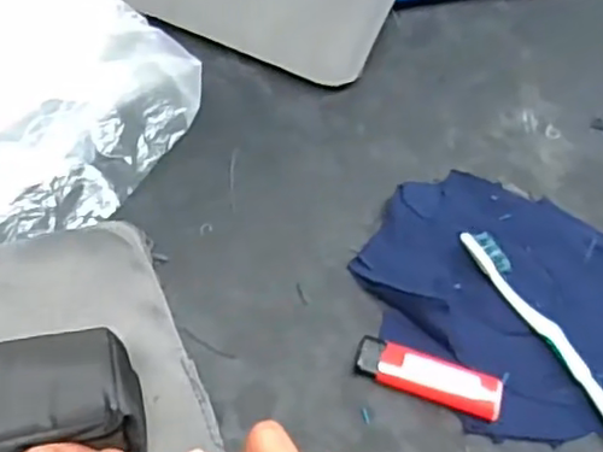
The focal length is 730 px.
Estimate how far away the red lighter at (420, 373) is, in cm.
42.4
